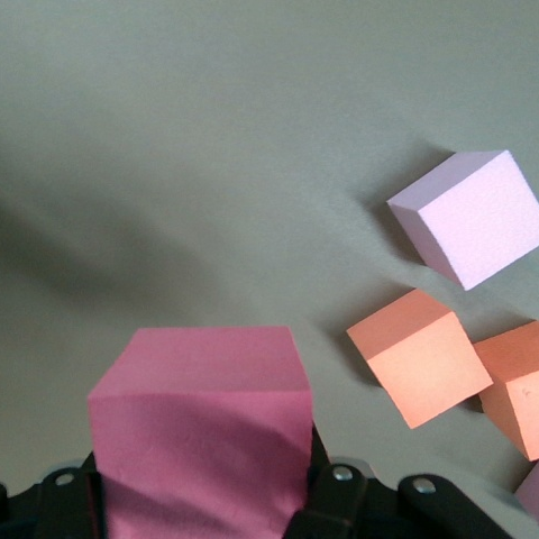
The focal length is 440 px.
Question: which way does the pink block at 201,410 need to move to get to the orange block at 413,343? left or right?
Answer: Right.

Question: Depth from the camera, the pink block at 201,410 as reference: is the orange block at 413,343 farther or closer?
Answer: Farther.

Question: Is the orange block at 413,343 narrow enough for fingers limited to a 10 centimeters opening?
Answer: Yes.

